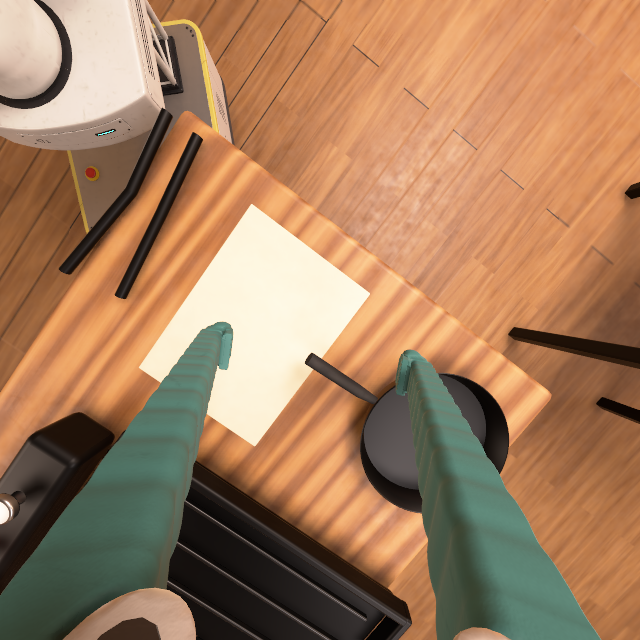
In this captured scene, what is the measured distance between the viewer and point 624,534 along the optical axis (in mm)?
1338

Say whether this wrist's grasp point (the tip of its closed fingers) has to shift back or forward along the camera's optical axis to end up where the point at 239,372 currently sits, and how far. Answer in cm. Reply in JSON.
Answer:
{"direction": "forward", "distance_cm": 16.7}

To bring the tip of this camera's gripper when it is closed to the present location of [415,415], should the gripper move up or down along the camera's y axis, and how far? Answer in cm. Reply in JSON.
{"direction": "down", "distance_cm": 2.3}

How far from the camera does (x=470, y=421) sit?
48.0 cm

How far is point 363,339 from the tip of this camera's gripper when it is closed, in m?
0.188

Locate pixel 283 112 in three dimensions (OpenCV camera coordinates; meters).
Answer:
(-0.159, -0.907, 1.113)

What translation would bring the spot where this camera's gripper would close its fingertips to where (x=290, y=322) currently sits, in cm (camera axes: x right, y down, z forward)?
(-4.8, -3.7, 15.9)

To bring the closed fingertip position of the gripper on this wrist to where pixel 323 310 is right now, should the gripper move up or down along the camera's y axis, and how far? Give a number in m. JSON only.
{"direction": "up", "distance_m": 0.059}

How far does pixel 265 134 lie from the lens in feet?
3.679

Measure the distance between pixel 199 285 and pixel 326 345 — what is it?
250 millimetres

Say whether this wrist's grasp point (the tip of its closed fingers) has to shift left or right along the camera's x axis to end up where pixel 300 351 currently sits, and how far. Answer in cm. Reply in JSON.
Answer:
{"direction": "left", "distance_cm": 3.0}

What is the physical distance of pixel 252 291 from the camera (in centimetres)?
45.3

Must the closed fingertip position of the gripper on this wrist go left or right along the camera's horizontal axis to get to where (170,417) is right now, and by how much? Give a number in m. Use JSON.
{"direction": "left", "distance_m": 0.051}

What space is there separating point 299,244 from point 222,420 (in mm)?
353

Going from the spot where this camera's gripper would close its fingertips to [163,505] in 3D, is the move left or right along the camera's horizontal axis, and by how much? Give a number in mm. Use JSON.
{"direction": "left", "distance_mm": 32}

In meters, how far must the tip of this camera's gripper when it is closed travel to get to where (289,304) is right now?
0.177

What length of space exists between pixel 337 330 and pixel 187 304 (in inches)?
10.71

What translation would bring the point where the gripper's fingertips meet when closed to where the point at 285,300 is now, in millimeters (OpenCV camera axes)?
(-56, -76, 155)

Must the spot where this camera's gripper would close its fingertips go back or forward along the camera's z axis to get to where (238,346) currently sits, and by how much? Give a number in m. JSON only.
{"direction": "forward", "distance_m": 0.162}

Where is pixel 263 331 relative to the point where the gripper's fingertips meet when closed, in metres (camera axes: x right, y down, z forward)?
(-0.097, -0.021, 0.160)
